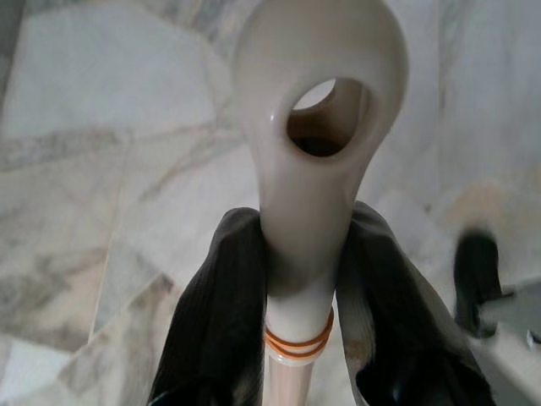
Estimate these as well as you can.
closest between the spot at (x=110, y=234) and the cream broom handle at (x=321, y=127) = The cream broom handle at (x=321, y=127).
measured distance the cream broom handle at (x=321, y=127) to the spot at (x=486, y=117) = 69.2 centimetres.
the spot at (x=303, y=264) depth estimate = 8.0 centimetres.
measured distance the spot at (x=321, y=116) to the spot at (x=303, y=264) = 3.4 centimetres.
